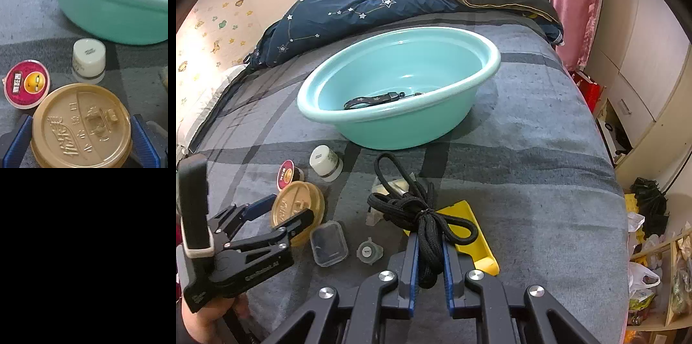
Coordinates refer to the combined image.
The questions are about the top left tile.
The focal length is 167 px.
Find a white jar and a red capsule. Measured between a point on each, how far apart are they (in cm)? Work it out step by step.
White jar: at (88, 59), depth ≈ 15.3 cm
Red capsule: at (26, 84), depth ≈ 14.5 cm
Difference across the image ≈ 6.0 cm
Depth difference = 15.3 − 14.5 = 0.8 cm
Distance = √(difference across the image² + depth difference²) = √(6.0² + 0.8²) = 6.1 cm
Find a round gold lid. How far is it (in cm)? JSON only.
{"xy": [80, 133], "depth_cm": 11.0}
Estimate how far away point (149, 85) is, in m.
0.172
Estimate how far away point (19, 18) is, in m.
0.233
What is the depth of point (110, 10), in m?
0.151
